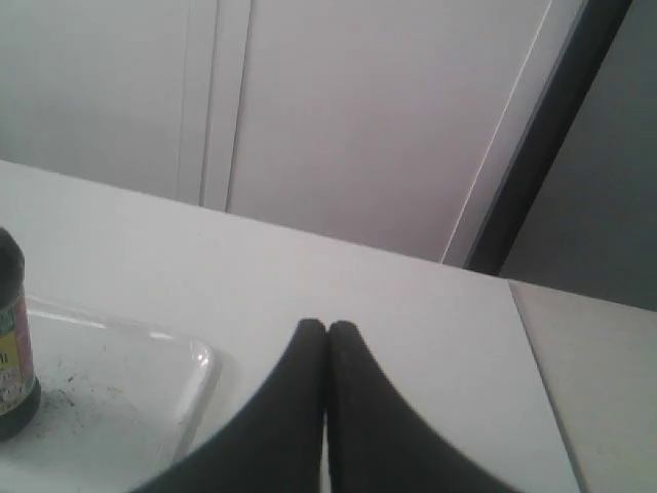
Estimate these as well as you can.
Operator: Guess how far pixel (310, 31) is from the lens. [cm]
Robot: 104.2cm
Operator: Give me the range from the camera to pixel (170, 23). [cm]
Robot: 105.6cm
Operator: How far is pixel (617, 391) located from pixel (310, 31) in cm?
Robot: 82.9cm
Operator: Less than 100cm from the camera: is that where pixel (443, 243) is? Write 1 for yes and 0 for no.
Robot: 0
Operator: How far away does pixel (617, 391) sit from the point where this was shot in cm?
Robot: 59.8cm
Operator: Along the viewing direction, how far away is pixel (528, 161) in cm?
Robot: 105.8cm
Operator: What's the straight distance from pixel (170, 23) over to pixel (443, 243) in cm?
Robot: 79.2cm
